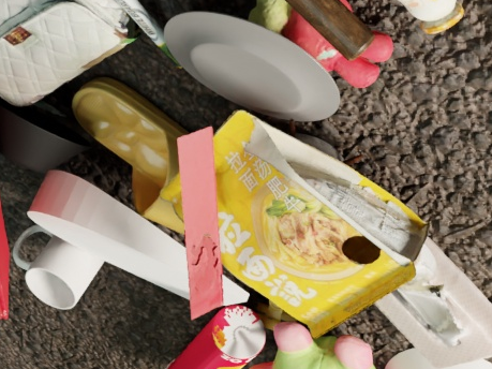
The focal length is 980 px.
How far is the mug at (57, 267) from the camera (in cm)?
126.6
